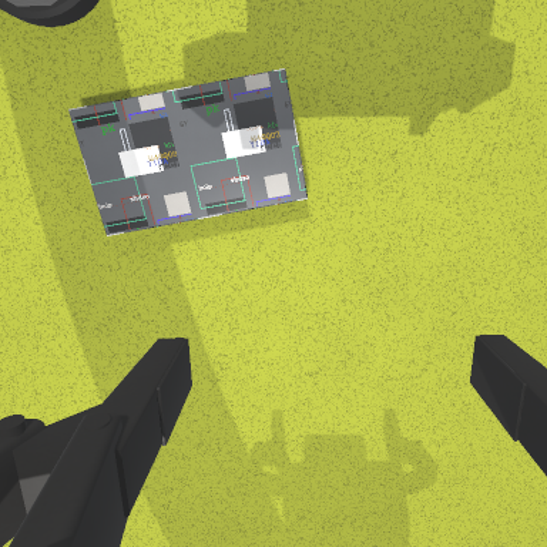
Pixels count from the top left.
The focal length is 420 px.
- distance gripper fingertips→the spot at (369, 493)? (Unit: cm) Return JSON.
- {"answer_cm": 32.7}
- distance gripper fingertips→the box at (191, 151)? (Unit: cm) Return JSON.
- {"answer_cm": 21.1}
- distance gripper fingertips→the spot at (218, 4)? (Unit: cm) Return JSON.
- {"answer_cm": 27.0}
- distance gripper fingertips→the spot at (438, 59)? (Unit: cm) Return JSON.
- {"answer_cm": 26.4}
